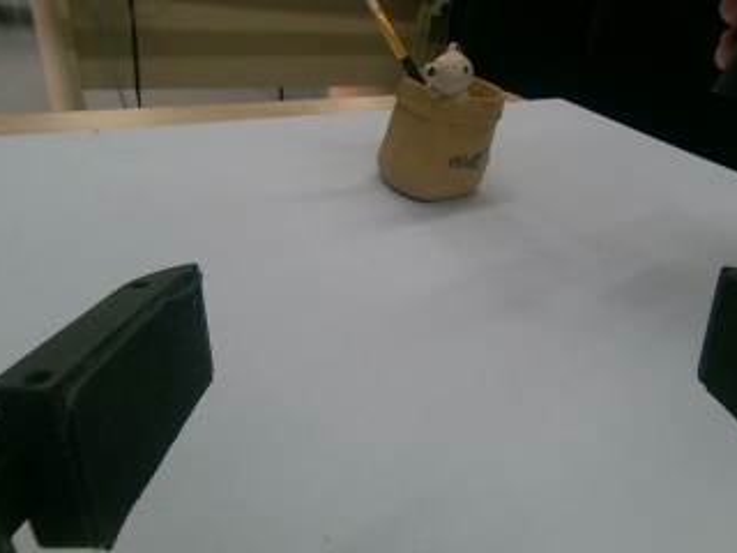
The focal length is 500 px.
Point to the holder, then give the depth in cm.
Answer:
(438, 150), 34.2 cm

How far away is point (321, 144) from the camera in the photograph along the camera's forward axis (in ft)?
1.401

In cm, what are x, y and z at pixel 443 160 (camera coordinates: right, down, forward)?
(5.3, -8.1, 34.5)

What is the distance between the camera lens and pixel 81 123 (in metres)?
0.437

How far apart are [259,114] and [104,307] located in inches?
18.97

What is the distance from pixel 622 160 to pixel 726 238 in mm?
155

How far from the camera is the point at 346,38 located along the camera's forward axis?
175.0 centimetres

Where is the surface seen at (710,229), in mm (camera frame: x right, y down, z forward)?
(292, -40, 405)

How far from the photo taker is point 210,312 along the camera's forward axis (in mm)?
238

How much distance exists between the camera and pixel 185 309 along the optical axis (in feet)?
0.280

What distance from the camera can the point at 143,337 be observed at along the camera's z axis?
74 mm

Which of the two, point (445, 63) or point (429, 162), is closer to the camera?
point (445, 63)

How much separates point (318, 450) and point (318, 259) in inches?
4.93

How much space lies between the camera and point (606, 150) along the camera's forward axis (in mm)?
536

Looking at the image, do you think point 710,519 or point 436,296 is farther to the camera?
point 436,296

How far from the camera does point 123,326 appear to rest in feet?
0.236

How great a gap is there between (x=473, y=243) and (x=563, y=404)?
0.446ft

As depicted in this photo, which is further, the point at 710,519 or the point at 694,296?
the point at 694,296
